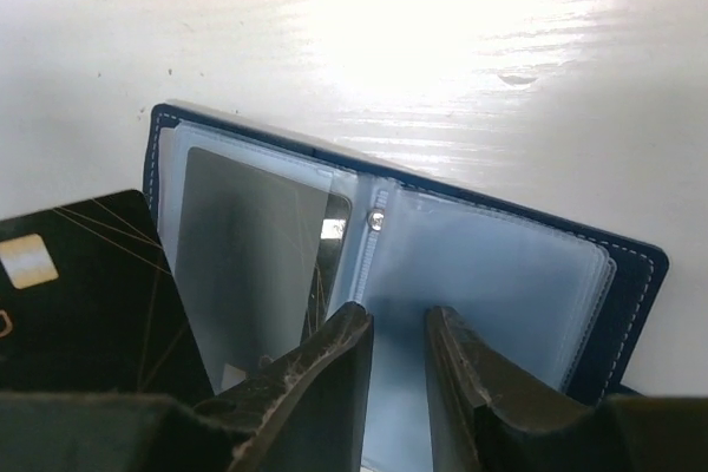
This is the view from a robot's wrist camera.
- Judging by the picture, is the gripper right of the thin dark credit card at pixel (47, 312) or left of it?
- Right
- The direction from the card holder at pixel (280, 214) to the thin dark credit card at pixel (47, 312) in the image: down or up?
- Down
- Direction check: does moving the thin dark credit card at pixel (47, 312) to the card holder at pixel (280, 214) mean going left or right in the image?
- Right
